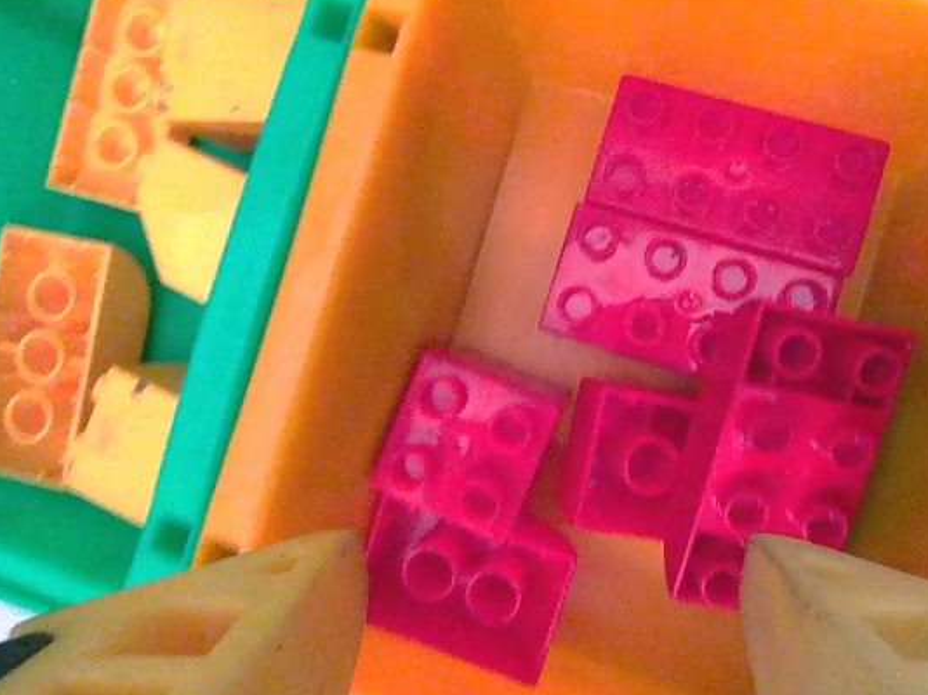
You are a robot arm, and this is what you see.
(1) Looking at the red lego at column 782, row 186, how wide is it? Use a full sentence.
Solution: From the image, the width of the red lego at column 782, row 186 is estimated at 3.1cm.
(2) Check the length of the red lego at column 782, row 186. Use a full sentence.
Solution: The physical length of the red lego at column 782, row 186 comes to roughly 6.2cm.
(3) What is the distance between the camera and the red lego at column 782, row 186? Use a full sentence.
Solution: The camera is separated from the red lego at column 782, row 186 by 15.4cm.
